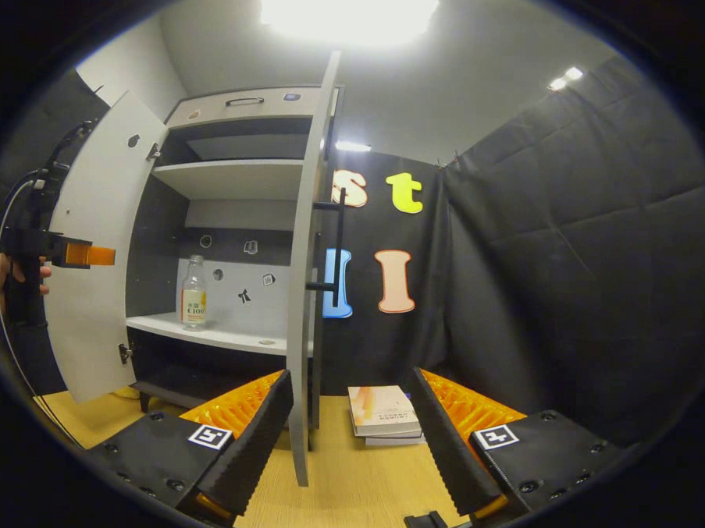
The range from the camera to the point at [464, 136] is 1.354 m.
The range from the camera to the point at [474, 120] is 1.353 m.
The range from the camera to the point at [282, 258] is 0.695 m.
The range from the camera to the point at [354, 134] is 1.336 m.
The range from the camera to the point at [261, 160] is 0.493 m.
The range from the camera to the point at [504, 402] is 0.632 m.
